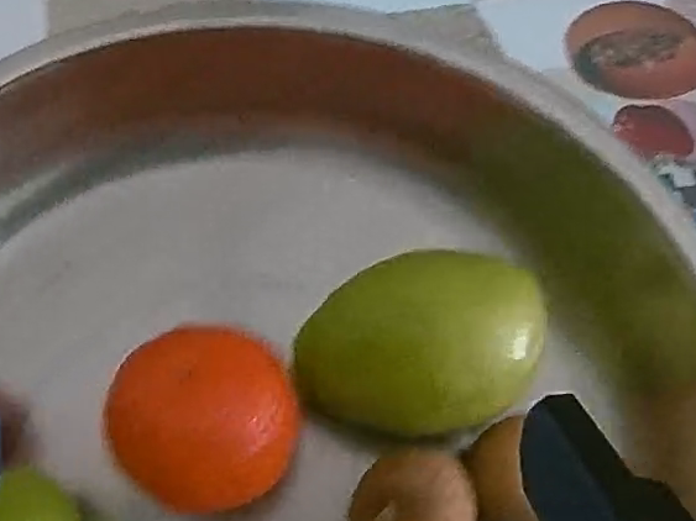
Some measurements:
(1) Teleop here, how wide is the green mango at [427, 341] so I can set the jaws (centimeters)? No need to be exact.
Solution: ~5cm.
